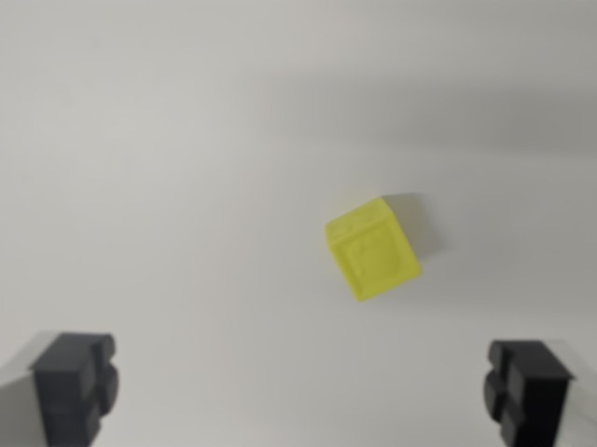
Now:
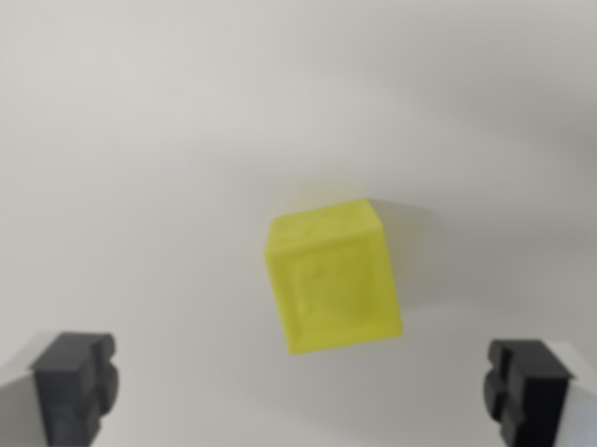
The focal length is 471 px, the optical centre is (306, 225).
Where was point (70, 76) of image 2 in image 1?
[185, 171]
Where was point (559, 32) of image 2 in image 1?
[473, 64]
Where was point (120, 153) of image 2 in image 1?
[224, 208]
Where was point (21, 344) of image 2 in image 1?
[188, 343]
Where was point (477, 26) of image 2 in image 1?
[420, 76]
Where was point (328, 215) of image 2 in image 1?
[359, 214]
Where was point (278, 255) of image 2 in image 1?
[336, 245]
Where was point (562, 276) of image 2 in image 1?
[523, 213]
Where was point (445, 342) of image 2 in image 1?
[458, 276]
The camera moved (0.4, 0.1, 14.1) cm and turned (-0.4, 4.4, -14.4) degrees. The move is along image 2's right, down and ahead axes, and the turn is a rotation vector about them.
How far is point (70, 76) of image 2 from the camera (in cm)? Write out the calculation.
Match in image 1: (185, 171)
Lens distortion: small
With the camera's turn undone = (185, 171) rotated by (0.4, -4.4, 14.4) degrees = (164, 133)
Disparity in x = 164 - 70 = 94 px
Pixels from centre = 164 - 306 = -142 px
Depth = (focal length · move right - pixels from centre · move ahead) / disparity = (471 · 0.4 - (-142) · 14.1) / 94 = (188.4 - (-2002.2)) / 94 = 2190.6 / 94 = 23.3 cm
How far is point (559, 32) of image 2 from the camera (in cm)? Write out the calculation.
Match in image 1: (473, 64)
Lens distortion: small
With the camera's turn undone = (473, 64) rotated by (0.4, -4.4, 14.4) degrees = (468, 106)
Disparity in x = 468 - 559 = -91 px
Pixels from centre = 468 - 306 = 162 px
Depth = (focal length · move right - pixels from centre · move ahead) / disparity = (471 · 0.4 - 162 · 14.1) / (-91) = (188.4 - 2284.2) / (-91) = -2095.8 / (-91) = 23.0 cm
